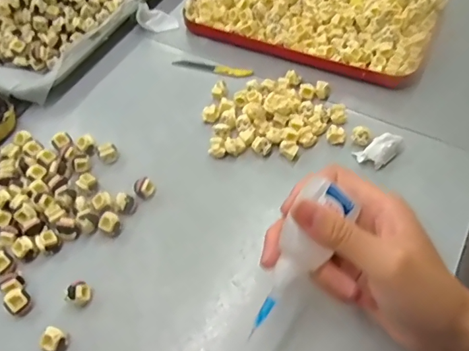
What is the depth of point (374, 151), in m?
0.347
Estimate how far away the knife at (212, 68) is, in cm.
43.2
